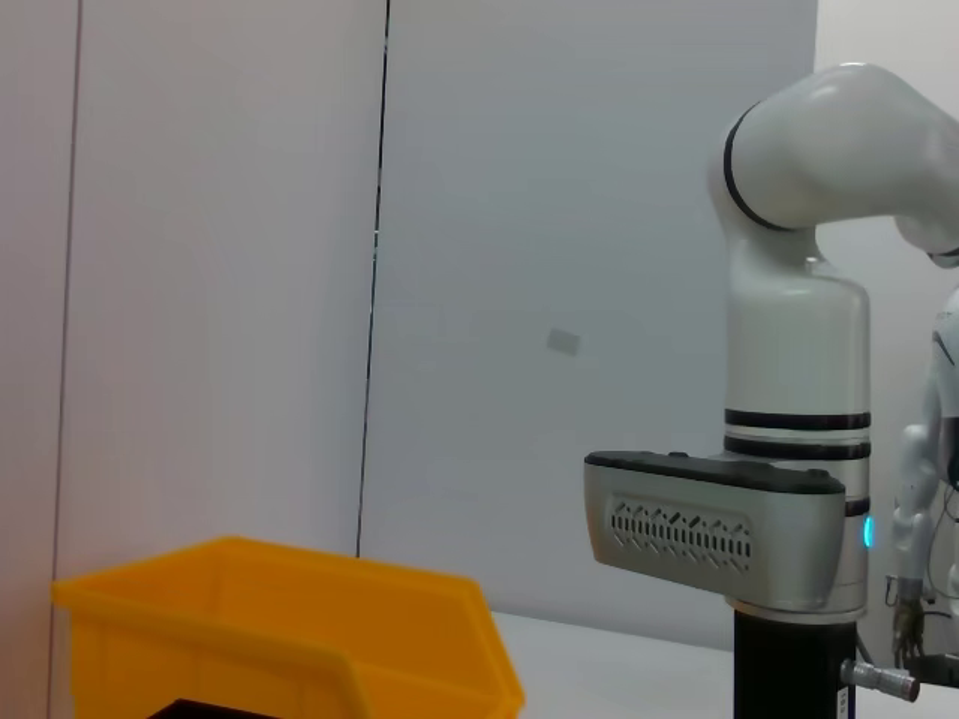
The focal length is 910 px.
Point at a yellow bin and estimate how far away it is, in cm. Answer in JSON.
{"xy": [427, 632], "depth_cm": 52.9}
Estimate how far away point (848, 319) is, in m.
0.439
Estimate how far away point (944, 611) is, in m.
2.156
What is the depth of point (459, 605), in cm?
52.3
